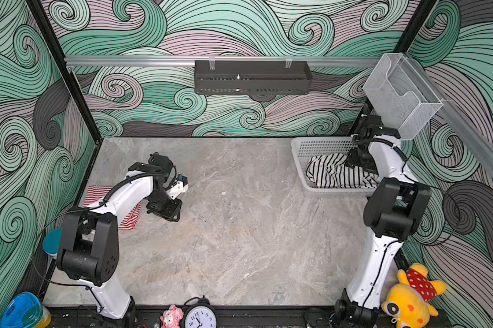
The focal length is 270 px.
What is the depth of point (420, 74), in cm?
83.5
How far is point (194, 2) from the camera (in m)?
0.840
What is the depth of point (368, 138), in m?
0.744
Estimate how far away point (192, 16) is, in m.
0.869
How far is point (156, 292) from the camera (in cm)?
81.3
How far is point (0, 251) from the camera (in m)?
0.711
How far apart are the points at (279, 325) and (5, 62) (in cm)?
105.9
